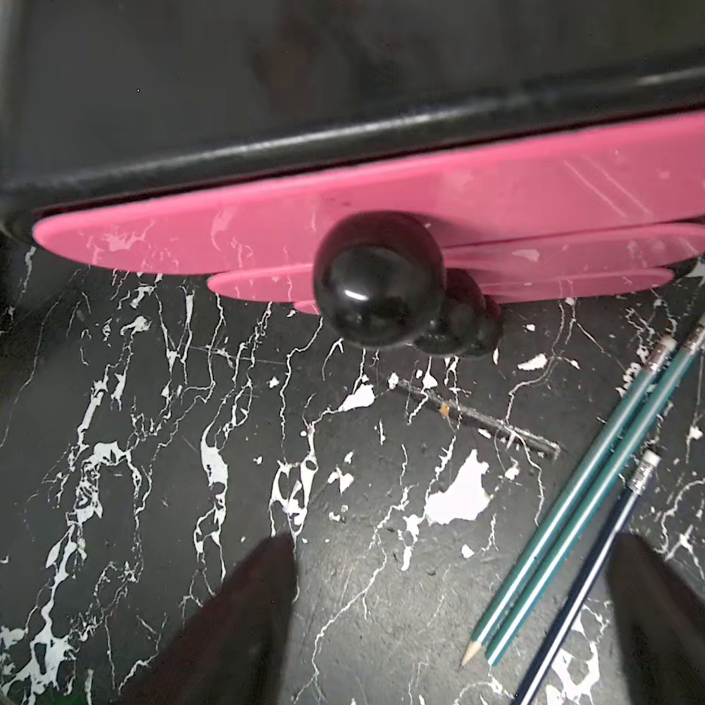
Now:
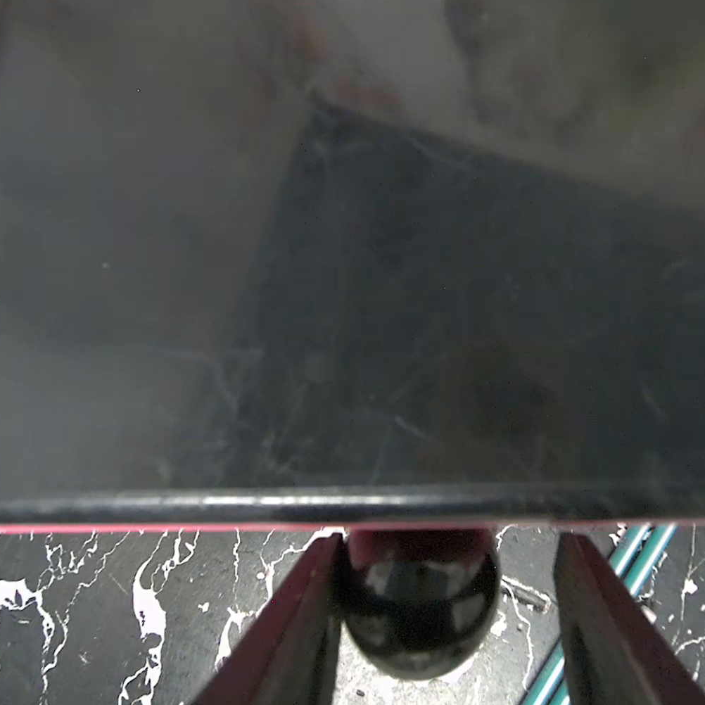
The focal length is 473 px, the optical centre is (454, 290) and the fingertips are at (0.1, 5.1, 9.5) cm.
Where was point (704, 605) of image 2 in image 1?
out of view
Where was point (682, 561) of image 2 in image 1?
[687, 410]
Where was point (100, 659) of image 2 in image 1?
[178, 503]
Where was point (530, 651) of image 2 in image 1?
[541, 492]
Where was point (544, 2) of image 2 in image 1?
out of view
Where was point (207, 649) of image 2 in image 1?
[262, 495]
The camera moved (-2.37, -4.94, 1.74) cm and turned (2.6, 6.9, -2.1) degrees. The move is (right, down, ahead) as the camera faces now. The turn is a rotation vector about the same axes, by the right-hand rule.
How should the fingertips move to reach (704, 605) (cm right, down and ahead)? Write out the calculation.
Match in image 1: out of view, so can't triangulate
Estimated depth ~ 21.5 cm
Right of the camera ~ 11.4 cm
Down from the camera ~ 13.4 cm
From the fingertips = (right, down, depth) - fingertips = (11.4, 13.4, 21.5) - (0.1, 5.1, 9.5) = (11.3, 8.3, 12.0) cm
Is that point where the fingertips would close? no
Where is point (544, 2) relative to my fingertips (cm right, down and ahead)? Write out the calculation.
Match in image 1: out of view, so can't triangulate
Estimated depth ~ 7.9 cm
Right of the camera ~ 1.5 cm
Down from the camera ~ -4.5 cm
From the fingertips = (right, down, depth) - fingertips = (1.5, -4.5, 7.9) - (0.1, 5.1, 9.5) = (1.4, -9.6, -1.6) cm
Is that point where the fingertips would close? no
